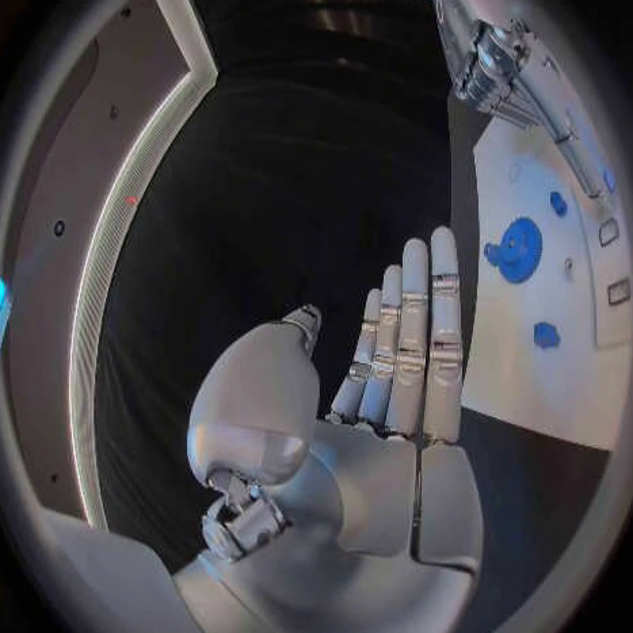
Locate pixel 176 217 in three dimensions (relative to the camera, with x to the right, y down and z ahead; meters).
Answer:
(-0.741, -0.419, 0.751)

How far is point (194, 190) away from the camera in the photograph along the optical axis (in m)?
0.759

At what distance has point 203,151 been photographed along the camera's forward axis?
79.7 centimetres

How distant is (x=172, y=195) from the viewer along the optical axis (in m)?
0.785

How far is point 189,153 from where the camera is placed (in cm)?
82.0

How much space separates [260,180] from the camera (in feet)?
2.331

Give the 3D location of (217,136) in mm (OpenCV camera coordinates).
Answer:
(-592, -861, 796)

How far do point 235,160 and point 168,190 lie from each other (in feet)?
1.618

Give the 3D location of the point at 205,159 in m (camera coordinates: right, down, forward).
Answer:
(-0.634, -0.716, 0.783)

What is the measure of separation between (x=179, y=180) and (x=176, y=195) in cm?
9.8

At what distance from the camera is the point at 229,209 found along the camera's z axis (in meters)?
0.709

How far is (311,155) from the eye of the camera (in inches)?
27.41

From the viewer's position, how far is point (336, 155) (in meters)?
0.679

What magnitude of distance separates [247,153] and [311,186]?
40.0cm

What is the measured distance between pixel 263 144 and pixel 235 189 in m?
0.242

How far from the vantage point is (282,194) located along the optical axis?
690 mm
